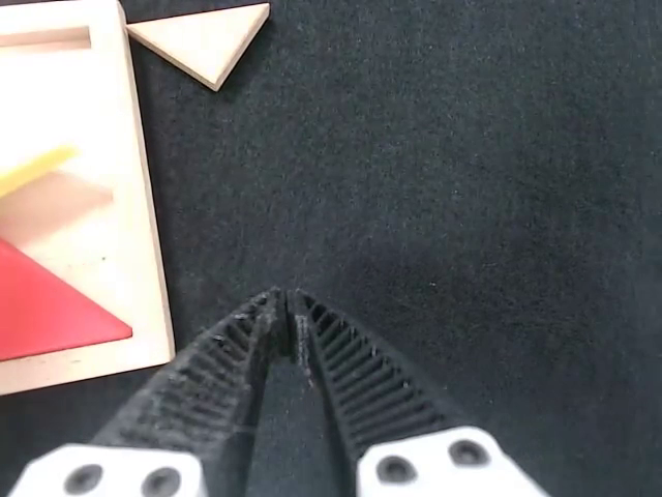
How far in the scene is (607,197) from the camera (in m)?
0.18

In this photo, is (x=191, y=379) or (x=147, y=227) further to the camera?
(x=147, y=227)

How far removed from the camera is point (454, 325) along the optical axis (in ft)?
0.55

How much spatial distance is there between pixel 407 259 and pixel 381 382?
0.08m

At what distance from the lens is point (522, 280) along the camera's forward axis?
0.17 m

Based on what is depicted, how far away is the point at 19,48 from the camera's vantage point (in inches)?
6.34

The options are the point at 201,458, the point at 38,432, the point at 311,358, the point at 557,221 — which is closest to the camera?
the point at 201,458

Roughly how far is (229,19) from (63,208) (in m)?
0.09

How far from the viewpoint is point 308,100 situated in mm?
172

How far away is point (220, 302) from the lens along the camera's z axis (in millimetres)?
161

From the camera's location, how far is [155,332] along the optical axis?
15.7 cm

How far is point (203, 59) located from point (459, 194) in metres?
0.10

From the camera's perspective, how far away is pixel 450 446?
0.260 feet

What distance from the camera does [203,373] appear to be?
0.321ft

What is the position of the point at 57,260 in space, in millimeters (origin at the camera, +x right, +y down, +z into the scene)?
(-89, 6, 156)

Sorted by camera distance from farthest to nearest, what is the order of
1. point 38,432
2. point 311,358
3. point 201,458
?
point 38,432, point 311,358, point 201,458

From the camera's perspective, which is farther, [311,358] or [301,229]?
[301,229]

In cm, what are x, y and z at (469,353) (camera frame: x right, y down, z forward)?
(5.1, 4.0, 16.8)

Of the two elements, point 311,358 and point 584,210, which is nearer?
point 311,358

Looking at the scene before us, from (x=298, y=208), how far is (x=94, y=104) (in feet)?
0.26

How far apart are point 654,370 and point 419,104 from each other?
132 millimetres

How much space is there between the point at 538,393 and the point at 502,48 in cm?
13.0

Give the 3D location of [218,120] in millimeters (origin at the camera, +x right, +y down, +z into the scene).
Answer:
(-38, -43, 167)
